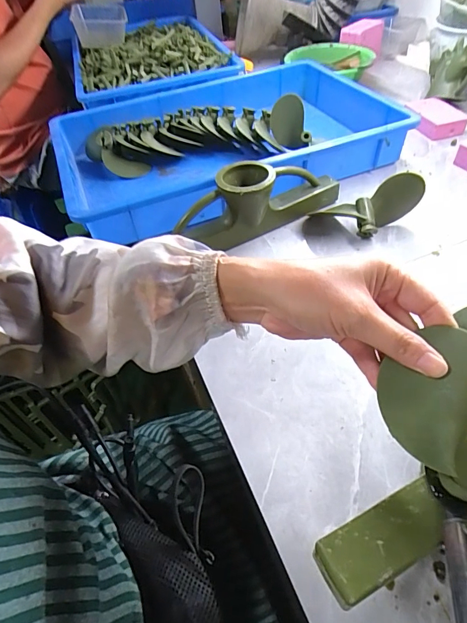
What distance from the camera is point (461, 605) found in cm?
17.3

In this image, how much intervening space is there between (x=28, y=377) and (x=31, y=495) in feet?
0.323

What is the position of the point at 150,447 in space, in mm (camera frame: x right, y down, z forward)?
(-104, 170, 480)

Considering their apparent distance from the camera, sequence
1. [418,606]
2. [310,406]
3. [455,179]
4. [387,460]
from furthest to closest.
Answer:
1. [455,179]
2. [310,406]
3. [387,460]
4. [418,606]

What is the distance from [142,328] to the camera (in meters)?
0.294

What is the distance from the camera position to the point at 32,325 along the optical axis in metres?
0.294

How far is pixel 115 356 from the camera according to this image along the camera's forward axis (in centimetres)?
30.7

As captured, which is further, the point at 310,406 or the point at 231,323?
the point at 310,406

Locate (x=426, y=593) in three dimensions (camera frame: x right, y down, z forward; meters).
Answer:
(0.138, 0.201, 0.274)

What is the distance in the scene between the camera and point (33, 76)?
1.086 meters

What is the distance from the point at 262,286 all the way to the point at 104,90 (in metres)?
0.801

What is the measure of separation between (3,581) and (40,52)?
134.8 centimetres

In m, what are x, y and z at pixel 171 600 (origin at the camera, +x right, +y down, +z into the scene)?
(-0.052, 0.242, 0.322)

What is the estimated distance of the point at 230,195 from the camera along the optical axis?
48.5 centimetres

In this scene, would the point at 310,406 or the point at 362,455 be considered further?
the point at 310,406

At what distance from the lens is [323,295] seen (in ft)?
0.784

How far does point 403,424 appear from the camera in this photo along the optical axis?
0.236m

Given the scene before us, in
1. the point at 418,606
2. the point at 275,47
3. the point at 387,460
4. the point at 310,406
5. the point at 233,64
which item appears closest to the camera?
the point at 418,606

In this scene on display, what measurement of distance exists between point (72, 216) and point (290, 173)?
11.84 inches

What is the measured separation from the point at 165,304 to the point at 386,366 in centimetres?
15.6

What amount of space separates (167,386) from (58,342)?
87.0 centimetres

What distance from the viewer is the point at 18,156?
1148 millimetres

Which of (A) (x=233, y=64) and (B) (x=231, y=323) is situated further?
(A) (x=233, y=64)
